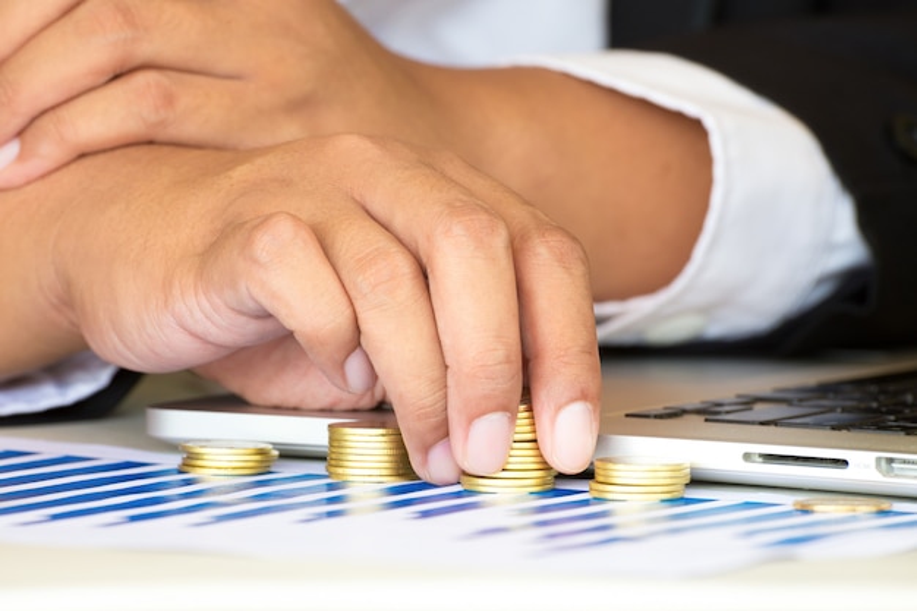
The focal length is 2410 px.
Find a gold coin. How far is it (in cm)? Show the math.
Pixel: (843, 504)
Edges: (793, 504), (891, 504)
Apparent size = 891 − 793 = 98 px
Physical size ≈ 2.3 cm
Distance from the camera = focal length × physical size / apparent size = 2410 × 2.3 / 98 = 56.6 cm
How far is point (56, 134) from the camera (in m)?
0.70
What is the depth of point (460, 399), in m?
0.58
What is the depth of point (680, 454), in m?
0.60
